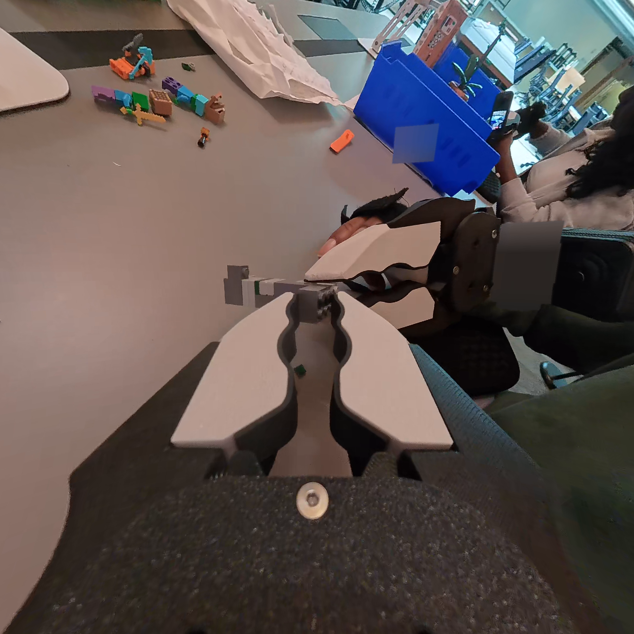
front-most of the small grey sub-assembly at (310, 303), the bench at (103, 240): The small grey sub-assembly.
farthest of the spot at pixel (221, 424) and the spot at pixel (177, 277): The spot at pixel (177, 277).
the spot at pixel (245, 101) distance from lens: 36.1 cm.
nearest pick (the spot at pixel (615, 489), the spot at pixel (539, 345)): The spot at pixel (615, 489).
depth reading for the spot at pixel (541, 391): 157.9 cm.
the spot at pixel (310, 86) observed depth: 40.8 cm.
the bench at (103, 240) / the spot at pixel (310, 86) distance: 39.4 cm.
